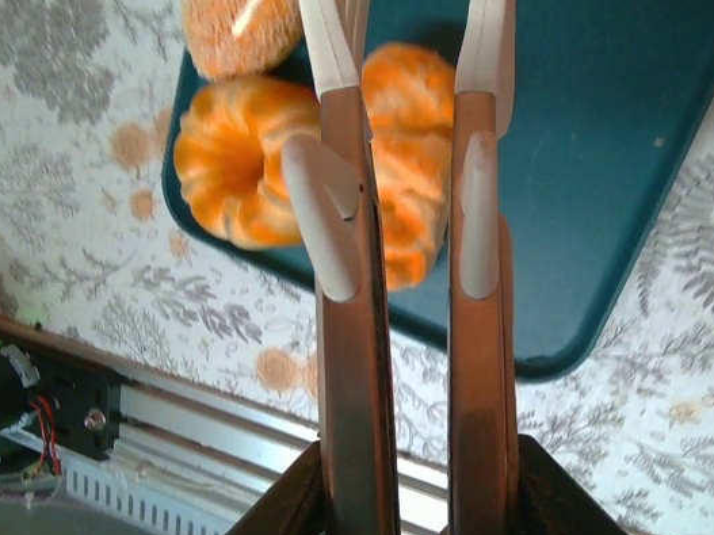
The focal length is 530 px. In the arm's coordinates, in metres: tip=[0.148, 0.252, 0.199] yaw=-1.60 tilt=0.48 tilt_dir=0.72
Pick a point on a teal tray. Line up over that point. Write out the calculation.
Teal tray: at (626, 160)
Going straight down, the gripper lands at: (422, 463)
Error right in the picture ≈ 0.039 m
Error up in the picture ≈ 0.069 m
Picture right, in the arm's axes = (cos(yaw), sin(yaw)) = (cos(-1.60), sin(-1.60)) = (-0.029, -1.000)
Picture up, in the arm's axes = (-sin(yaw), cos(yaw)) = (1.000, -0.029)
Move = error right · picture right + error up · picture up = 0.039 · (-0.029, -1.000) + 0.069 · (1.000, -0.029) = (0.068, -0.041) m
Target = tip + move = (0.148, 0.252) + (0.068, -0.041) = (0.216, 0.211) m
Distance to move = √(0.068² + (-0.041)²) = 0.079 m
Already lined up (within 0.02 m)? 0.079 ≥ 0.02, so no
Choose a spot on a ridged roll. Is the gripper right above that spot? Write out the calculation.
Ridged roll: at (407, 160)
Going straight down, the gripper lands at: (422, 463)
Error right in the picture ≈ -0.052 m
Error up in the picture ≈ 0.069 m
Picture right, in the arm's axes = (cos(yaw), sin(yaw)) = (cos(-1.60), sin(-1.60)) = (-0.029, -1.000)
Picture up, in the arm's axes = (-sin(yaw), cos(yaw)) = (1.000, -0.029)
Move = error right · picture right + error up · picture up = -0.052 · (-0.029, -1.000) + 0.069 · (1.000, -0.029) = (0.071, 0.050) m
Target = tip + move = (0.148, 0.252) + (0.071, 0.050) = (0.219, 0.302) m
Distance to move = √(0.071² + 0.050²) = 0.087 m
Lined up (within 0.02 m)? 0.087 ≥ 0.02, so no
